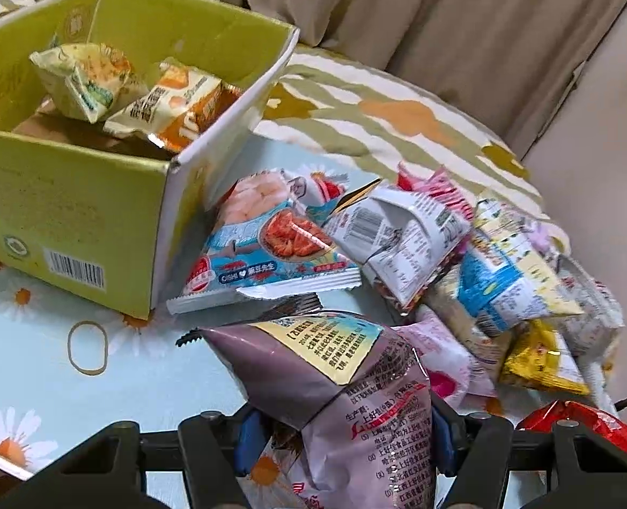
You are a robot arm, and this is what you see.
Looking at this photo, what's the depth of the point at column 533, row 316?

23.5 centimeters

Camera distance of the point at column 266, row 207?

23.1 centimeters

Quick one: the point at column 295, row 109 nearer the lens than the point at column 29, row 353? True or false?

false

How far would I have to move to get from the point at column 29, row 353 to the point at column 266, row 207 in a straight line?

16.9 centimeters

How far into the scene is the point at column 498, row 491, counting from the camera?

5.9 centimeters

